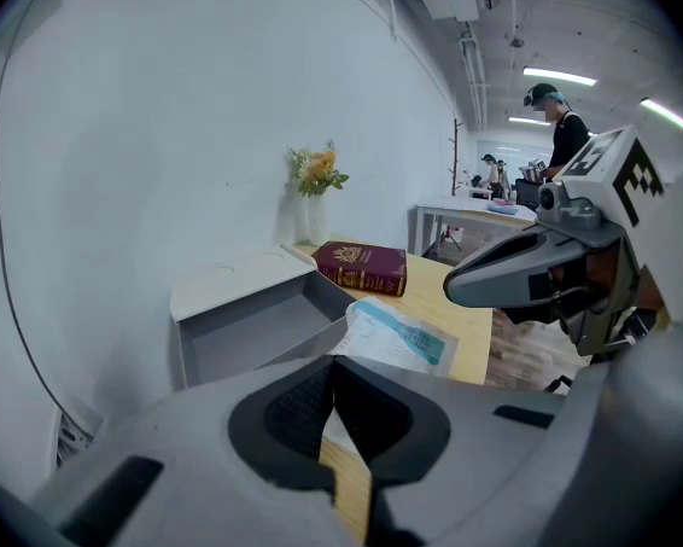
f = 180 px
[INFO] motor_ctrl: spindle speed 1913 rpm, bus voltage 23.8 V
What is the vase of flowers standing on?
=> The vase of flowers is standing on the table, against the wall.
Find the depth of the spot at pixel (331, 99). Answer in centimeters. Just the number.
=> 54.3
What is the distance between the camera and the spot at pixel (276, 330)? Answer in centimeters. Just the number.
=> 26.8
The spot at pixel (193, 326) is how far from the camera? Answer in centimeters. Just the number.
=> 21.6
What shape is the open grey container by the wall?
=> Rectangular
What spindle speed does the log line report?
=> 1913 rpm
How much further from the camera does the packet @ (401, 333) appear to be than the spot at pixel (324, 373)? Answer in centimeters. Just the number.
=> 5.1
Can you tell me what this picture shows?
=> A robot gripper's view of a wooden table by a white wall with an open box, a thick dark red book, a white and blue packet and a vase of flowers, with another gripper on the right and people in the background.
